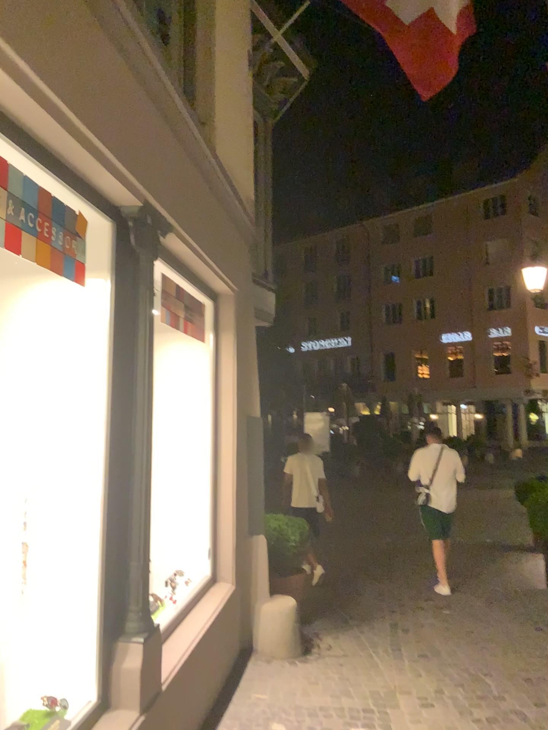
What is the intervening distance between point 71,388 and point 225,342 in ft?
7.38

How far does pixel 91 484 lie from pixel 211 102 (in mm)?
2819

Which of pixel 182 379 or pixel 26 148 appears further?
pixel 182 379

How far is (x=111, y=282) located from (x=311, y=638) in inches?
141

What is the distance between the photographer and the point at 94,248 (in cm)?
262

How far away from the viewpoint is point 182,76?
3.93 meters

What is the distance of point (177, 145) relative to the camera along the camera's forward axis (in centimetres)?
322

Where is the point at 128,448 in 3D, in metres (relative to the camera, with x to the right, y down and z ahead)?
(-0.68, 0.43, 2.86)

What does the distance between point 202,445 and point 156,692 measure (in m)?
2.08

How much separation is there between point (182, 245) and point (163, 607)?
81.9 inches

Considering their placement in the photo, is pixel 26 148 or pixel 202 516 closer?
pixel 26 148

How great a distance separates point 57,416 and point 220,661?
2.31 m

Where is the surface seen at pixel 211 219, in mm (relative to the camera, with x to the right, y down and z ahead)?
(-412, -919, 4078)

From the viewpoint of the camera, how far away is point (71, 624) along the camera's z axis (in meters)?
2.68

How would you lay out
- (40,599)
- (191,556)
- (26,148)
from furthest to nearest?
(191,556) → (40,599) → (26,148)

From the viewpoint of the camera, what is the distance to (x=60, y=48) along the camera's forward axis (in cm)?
195

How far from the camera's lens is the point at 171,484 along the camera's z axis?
478 centimetres

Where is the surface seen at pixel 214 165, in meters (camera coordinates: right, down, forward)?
(-0.39, -1.28, 4.06)

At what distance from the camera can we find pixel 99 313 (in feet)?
9.18

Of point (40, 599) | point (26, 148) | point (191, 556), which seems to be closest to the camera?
point (26, 148)

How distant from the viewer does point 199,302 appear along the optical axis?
461 cm

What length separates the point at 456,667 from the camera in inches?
171
